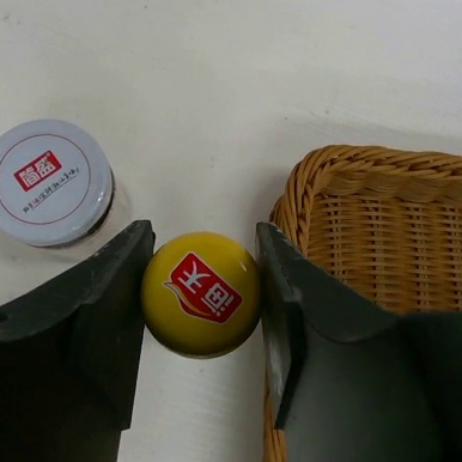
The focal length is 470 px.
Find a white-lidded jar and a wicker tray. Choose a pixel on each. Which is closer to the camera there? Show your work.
White-lidded jar: at (46, 183), depth: about 22.0 cm
Wicker tray: at (443, 235), depth: about 32.2 cm
Comparison: 22.0 < 32.2
Answer: white-lidded jar
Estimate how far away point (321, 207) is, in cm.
31.9
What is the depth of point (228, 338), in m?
0.117
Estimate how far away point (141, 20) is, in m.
0.353
